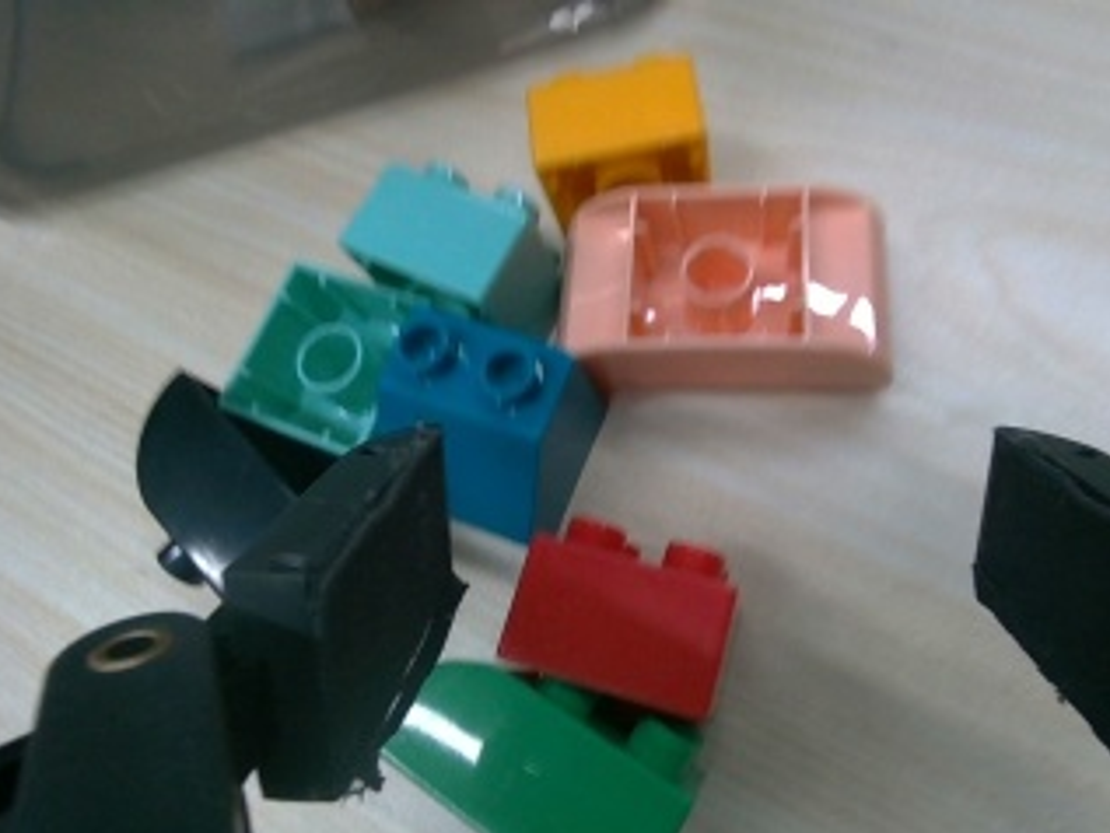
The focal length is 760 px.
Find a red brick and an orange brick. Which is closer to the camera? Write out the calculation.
Red brick: at (614, 621), depth ≈ 10.9 cm
Orange brick: at (618, 120), depth ≈ 13.7 cm
Comparison: 10.9 < 13.7
Closer: red brick
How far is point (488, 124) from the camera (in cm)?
18.0
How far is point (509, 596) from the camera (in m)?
0.144
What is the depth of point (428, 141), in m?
0.180
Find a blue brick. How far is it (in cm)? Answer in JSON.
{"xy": [491, 411], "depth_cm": 12.5}
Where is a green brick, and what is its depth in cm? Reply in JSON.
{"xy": [537, 764], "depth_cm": 10.3}
